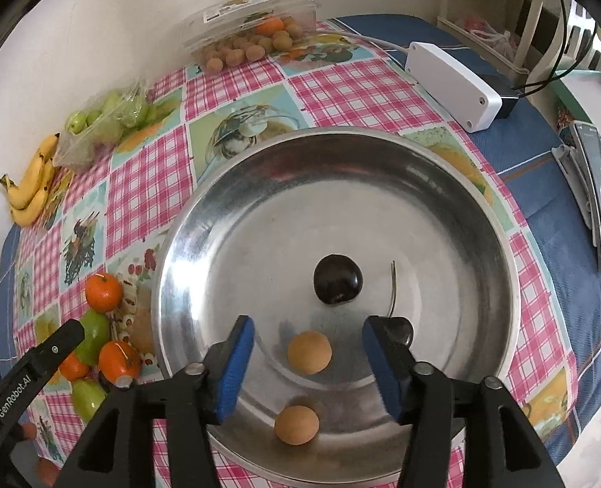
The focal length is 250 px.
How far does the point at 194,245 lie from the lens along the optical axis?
163 mm

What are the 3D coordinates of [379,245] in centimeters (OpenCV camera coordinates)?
(5.3, 0.0, 16.2)

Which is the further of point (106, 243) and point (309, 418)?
point (106, 243)

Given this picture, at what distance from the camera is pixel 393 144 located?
15.0cm

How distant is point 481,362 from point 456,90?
0.756 ft

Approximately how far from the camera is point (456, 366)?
122 mm

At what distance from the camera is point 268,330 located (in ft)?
0.509

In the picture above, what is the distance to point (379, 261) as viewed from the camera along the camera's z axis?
0.520ft

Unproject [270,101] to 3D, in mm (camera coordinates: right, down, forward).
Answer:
(-32, -147, 225)

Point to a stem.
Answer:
(394, 288)

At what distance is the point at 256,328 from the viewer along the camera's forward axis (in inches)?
6.15

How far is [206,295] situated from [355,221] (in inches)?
4.60

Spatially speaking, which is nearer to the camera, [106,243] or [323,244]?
[323,244]

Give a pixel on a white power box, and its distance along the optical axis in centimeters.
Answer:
[452,86], 17.0 centimeters

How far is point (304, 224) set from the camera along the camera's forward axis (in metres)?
0.175

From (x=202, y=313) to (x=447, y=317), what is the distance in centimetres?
16.6

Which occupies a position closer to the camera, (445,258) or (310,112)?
(445,258)

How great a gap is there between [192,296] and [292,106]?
19.3cm

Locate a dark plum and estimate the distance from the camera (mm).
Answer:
(337, 278), 135 mm

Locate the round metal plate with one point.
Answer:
(267, 190)

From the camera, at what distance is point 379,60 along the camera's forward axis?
0.229 meters
